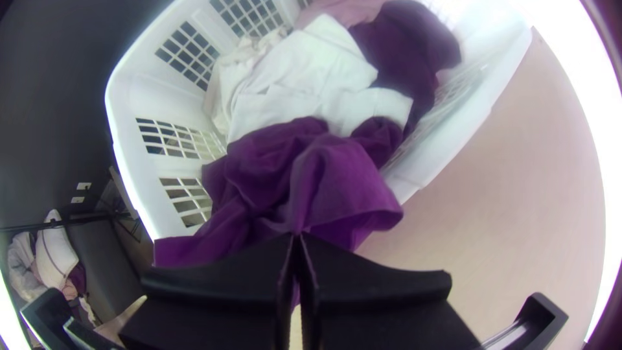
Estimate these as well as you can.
distance point (x=438, y=257) and point (x=221, y=112)
A) 0.421 m
B) 1.144 m
C) 0.694 m
A) 0.421 m
which one is more distant point (x=221, y=112) or point (x=371, y=247)
A) point (x=221, y=112)
B) point (x=371, y=247)
A) point (x=221, y=112)
how far away is point (x=343, y=98) from point (x=422, y=104)
A) 0.062 m
B) 0.127 m
B) 0.127 m
